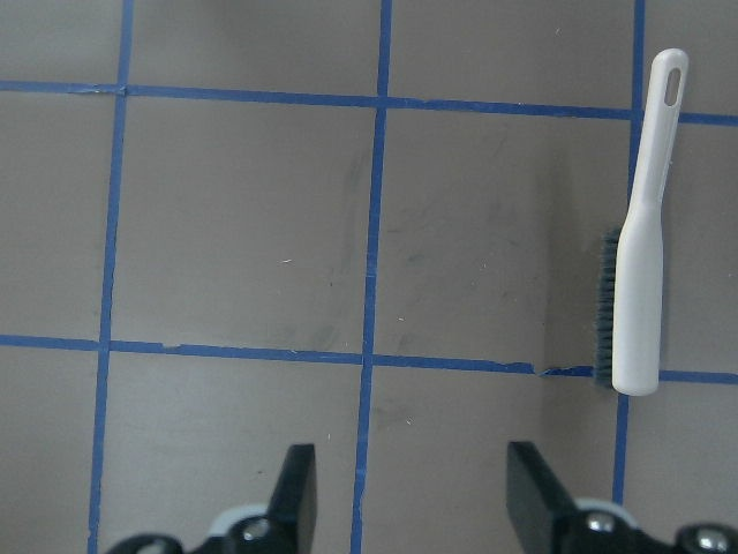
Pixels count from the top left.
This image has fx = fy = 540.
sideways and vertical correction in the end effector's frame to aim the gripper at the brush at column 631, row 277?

19.6 centimetres right, 3.0 centimetres up

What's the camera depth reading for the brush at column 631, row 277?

43.4 centimetres

